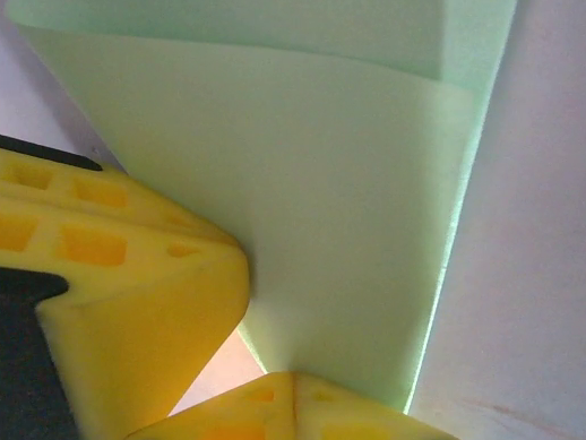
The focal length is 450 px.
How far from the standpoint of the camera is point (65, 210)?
69mm

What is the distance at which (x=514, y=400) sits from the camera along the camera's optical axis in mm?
64

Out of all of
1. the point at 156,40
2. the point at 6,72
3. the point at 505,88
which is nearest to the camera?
the point at 505,88

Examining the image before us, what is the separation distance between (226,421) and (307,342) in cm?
2.0

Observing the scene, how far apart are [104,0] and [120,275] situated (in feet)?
0.183

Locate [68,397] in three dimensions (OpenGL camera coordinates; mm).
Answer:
(-29, -23, -55)

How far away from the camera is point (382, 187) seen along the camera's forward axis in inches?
2.45

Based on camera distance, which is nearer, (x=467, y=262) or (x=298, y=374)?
(x=467, y=262)

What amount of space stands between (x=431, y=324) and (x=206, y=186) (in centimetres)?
4.6

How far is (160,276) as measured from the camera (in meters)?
0.064

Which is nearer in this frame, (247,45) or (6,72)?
(247,45)

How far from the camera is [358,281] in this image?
0.231 ft

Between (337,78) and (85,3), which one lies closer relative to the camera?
(337,78)

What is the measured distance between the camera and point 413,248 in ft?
0.207

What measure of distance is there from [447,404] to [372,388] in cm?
1.3

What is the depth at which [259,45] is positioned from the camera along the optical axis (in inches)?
2.63

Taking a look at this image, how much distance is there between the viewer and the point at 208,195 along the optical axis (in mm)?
83

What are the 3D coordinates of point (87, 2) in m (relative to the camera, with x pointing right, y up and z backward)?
(-0.040, 0.042, -0.087)

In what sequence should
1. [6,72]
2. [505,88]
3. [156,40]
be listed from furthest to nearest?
1. [6,72]
2. [156,40]
3. [505,88]

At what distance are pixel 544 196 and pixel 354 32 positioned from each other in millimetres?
31

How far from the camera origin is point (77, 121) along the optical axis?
0.349ft

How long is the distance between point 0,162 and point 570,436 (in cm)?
10.0

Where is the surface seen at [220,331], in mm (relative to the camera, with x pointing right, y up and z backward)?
(-13, -20, -79)
